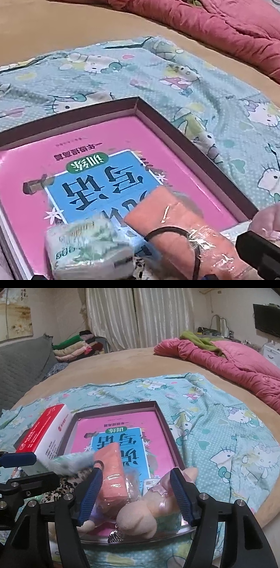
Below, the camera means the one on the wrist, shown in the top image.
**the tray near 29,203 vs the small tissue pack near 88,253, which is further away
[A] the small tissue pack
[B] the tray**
[B] the tray

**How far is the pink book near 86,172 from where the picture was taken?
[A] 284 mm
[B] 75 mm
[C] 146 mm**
[A] 284 mm

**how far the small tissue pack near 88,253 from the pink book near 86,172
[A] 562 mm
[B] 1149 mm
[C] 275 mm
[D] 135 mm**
[D] 135 mm

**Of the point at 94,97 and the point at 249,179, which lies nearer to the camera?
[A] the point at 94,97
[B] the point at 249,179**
[B] the point at 249,179

